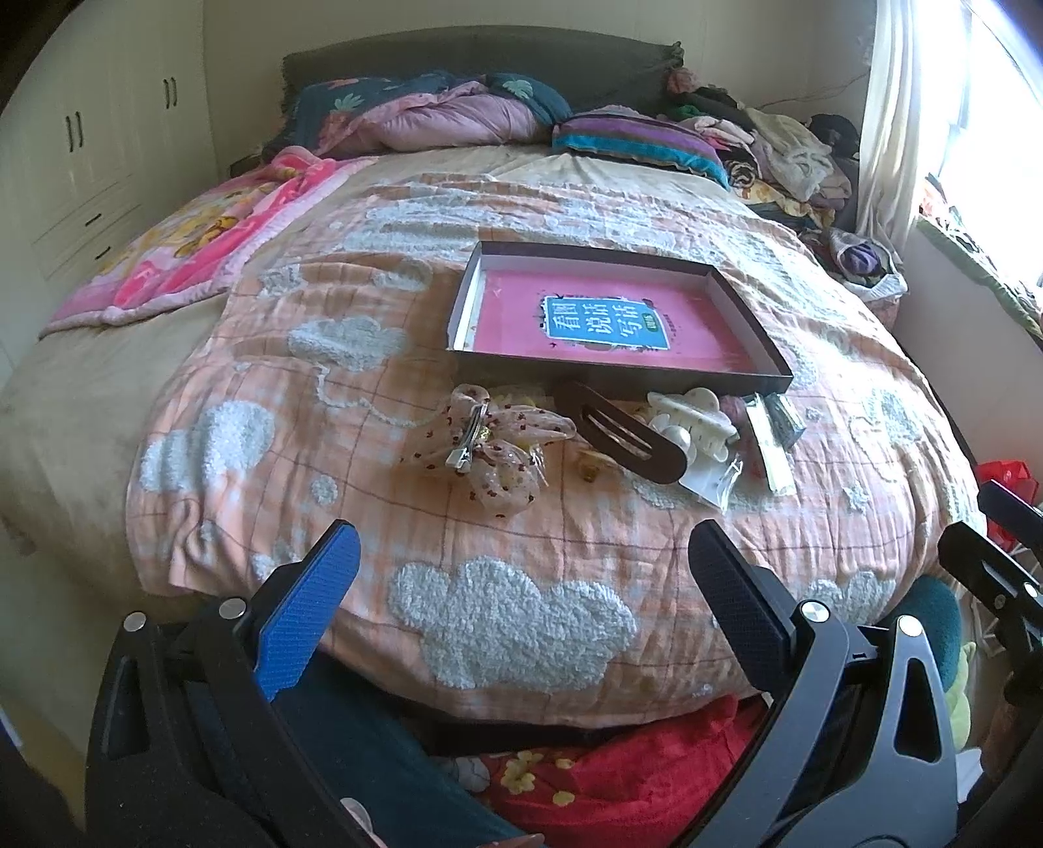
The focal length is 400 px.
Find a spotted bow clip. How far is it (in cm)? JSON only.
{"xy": [495, 450], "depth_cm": 24.4}
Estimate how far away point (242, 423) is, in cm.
28.6
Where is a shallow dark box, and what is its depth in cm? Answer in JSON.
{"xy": [749, 339], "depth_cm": 37.5}
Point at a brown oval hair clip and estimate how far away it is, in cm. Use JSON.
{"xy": [622, 434], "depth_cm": 26.9}
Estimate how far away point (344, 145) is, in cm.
104.8
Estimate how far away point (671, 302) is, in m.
0.440
